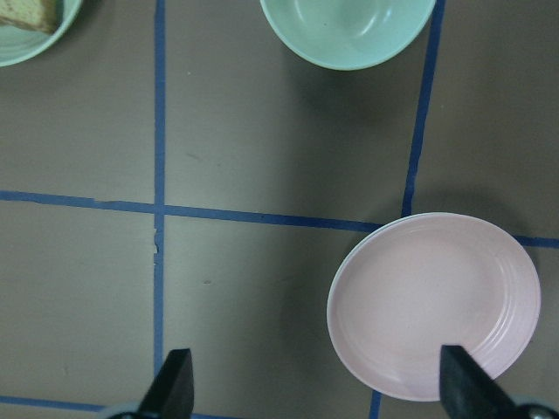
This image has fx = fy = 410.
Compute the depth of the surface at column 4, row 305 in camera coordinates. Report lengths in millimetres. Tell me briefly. 440 millimeters.
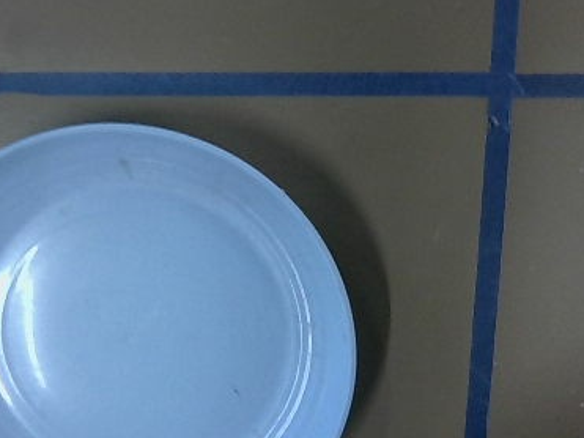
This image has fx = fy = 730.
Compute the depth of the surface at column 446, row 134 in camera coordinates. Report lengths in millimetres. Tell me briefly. 314 millimeters.
